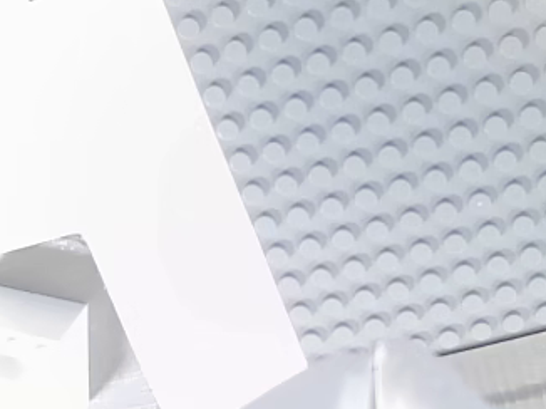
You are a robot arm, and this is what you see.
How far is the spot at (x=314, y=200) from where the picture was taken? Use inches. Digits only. 8.3
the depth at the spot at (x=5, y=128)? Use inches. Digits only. 8.5
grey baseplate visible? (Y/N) Y
